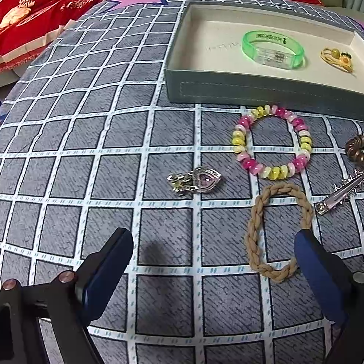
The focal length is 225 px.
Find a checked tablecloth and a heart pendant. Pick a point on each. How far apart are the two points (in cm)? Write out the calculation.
Checked tablecloth: at (64, 157), depth ≈ 15.6 cm
Heart pendant: at (196, 180), depth ≈ 14.8 cm
Gap across the image ≈ 11.3 cm
Depth gap = 15.6 − 14.8 = 0.8 cm
Total distance = √(gap across the image² + depth gap²) = √(11.3² + 0.8²) = 11.3 cm
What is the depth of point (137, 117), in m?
0.179
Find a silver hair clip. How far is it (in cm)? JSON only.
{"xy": [341, 192], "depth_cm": 14.4}
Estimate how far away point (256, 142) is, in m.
0.170
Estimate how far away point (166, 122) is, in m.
0.177
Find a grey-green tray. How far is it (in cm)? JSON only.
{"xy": [282, 91], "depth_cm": 17.4}
